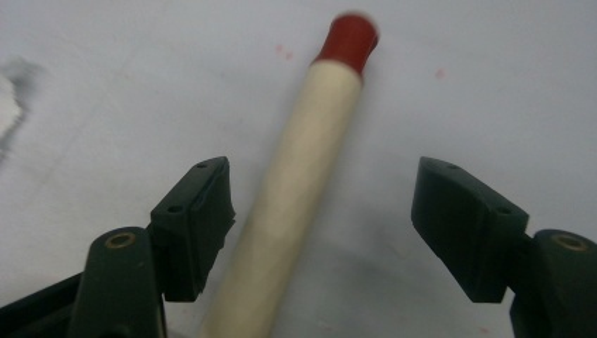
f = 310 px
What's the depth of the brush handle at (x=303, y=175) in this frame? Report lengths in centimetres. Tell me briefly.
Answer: The depth of the brush handle at (x=303, y=175) is 11.8 centimetres.
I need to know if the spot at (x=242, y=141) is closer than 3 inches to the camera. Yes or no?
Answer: no
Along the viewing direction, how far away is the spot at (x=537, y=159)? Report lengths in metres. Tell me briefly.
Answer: The spot at (x=537, y=159) is at a depth of 0.140 metres.
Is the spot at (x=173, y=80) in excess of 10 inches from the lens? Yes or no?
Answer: no
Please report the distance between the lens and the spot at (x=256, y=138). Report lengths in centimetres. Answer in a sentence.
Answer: The estimated depth of the spot at (x=256, y=138) from the camera is 13.5 centimetres.
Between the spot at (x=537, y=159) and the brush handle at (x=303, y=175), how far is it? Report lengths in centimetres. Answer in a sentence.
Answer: A straight line from the brush handle at (x=303, y=175) to the spot at (x=537, y=159) would be 11.0 centimetres long.
